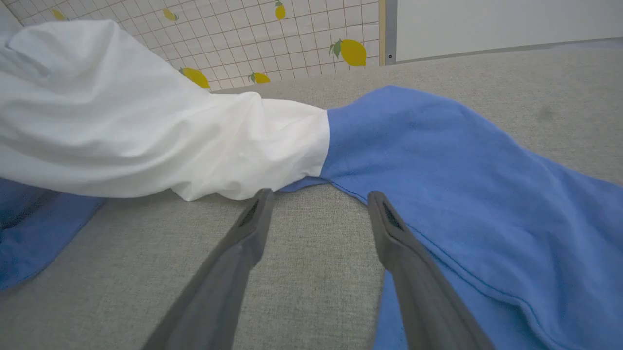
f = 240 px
Which one is more distant from the lens: the surface at <289, 30> or the surface at <115, 178>? Answer in JSON. Answer: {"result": "surface at <289, 30>"}
Of the surface at <168, 150> and the surface at <92, 220>, which one is farther from the camera? Answer in JSON. Answer: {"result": "surface at <92, 220>"}
How far into the scene is the surface at <171, 98>, counting from the camera (inches)? Answer in JSON. Answer: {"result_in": 7.3}
